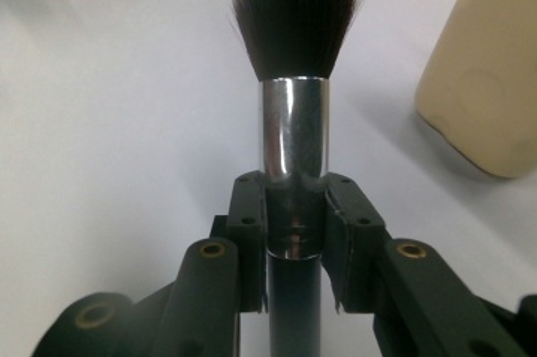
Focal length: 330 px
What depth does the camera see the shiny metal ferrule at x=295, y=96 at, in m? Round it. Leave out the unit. 0.07
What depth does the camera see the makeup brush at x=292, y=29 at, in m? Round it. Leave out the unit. 0.07
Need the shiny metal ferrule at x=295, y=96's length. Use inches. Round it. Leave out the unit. 2
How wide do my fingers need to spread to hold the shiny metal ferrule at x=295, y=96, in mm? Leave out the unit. 15
